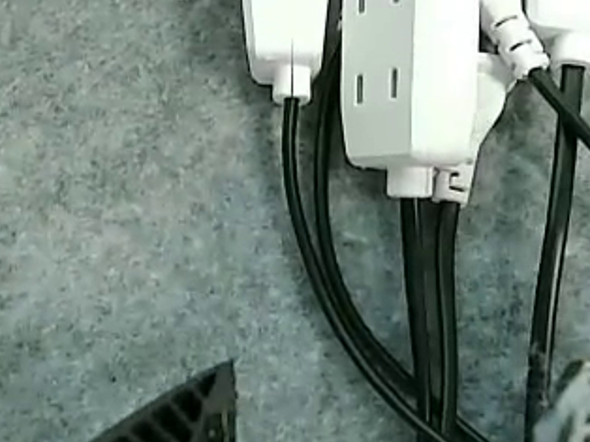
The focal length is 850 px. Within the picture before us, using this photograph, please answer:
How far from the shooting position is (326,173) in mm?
213

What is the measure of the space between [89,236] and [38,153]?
2.7 centimetres

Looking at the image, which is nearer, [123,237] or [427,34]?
[427,34]

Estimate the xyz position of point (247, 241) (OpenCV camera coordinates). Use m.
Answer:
(-0.012, 0.005, 0.214)

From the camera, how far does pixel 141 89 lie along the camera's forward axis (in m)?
0.226

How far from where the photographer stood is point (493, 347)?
0.672 feet

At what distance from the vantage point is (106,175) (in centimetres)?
22.0

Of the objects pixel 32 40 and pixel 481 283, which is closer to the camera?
pixel 481 283

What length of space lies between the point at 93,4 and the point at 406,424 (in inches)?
5.46

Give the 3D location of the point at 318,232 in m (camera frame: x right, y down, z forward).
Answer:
(0.006, 0.003, 0.211)

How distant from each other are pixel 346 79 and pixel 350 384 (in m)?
0.074

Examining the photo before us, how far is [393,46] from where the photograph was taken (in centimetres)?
19.4

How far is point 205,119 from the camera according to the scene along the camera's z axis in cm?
22.3

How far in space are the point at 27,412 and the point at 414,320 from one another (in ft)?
0.318

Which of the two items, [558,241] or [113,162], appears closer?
[558,241]

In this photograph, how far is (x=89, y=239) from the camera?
216 millimetres

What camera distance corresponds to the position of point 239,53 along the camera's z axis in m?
0.228

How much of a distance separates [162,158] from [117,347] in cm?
5.0

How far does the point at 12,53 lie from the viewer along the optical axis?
0.231 meters

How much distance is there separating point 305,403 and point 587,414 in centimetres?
10.1

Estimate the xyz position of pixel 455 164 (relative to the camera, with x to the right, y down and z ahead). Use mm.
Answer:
(37, -13, 200)
